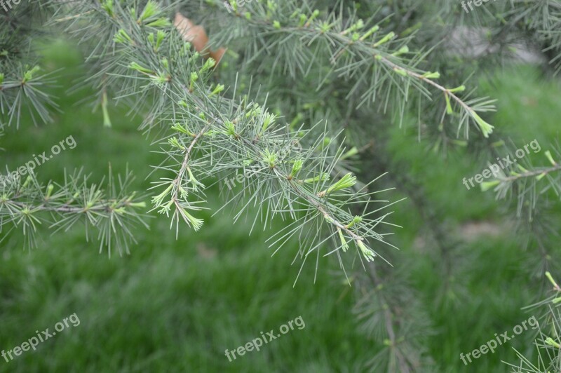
| distance from the point at (240,131) to the small pine sprout seen at (340,184) | 5 cm. |
| the small pine sprout seen at (340,184) camera range | 35 cm. |
| range offset the point at (491,53) behind the point at (240,131) | 14 cm. |
| distance camera to the brown dried leaf seen at (196,36) | 46 cm. |
| depth at the point at (494,155) | 51 cm. |
| the point at (252,139) depth (from camera) | 36 cm. |
